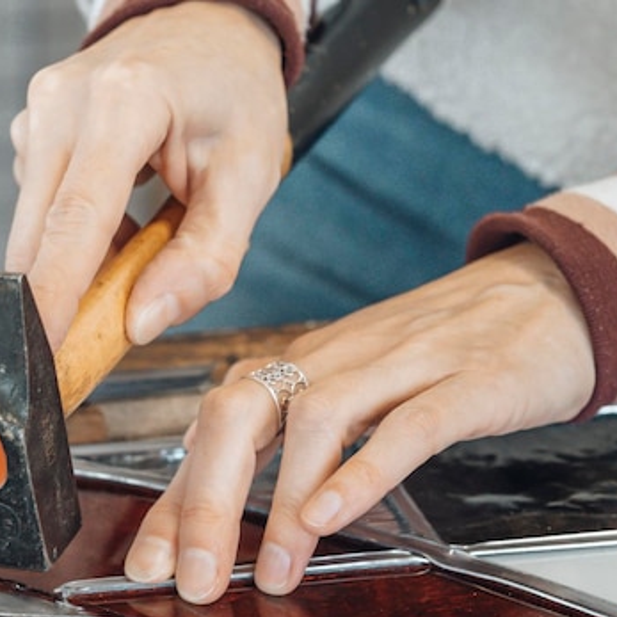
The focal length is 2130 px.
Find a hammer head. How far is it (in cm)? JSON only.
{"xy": [4, 422], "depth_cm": 62.5}
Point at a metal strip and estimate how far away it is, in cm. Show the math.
Position in the image: (244, 575)
Opposite edges: (56, 596), (425, 560)
Size in the image = sqrt((425 - 56)^2 + (596 - 560)^2) = 371 px
True size: about 12.1 cm
Distance from the camera = focal length * true size / size in the image = 2130 * 12.1 / 371 = 69.5 cm
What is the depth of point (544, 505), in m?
0.735
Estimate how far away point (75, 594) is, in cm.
67.9
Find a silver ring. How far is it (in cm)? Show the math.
Position in the image: (281, 384)
Opposite edges: (274, 361), (281, 431)
Size in the image = sqrt((281 - 274)^2 + (431 - 361)^2) = 70 px
True size: about 2.4 cm
Distance from the camera = focal length * true size / size in the image = 2130 * 2.4 / 70 = 73.0 cm
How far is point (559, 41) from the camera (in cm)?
89.9
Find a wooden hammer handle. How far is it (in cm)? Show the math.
Position in the image: (109, 306)
Opposite edges: (59, 395), (287, 143)
Size in the image = sqrt((287 - 59)^2 + (395 - 143)^2) = 340 px
True size: about 11.3 cm
Distance from the camera = focal length * true size / size in the image = 2130 * 11.3 / 340 = 70.8 cm
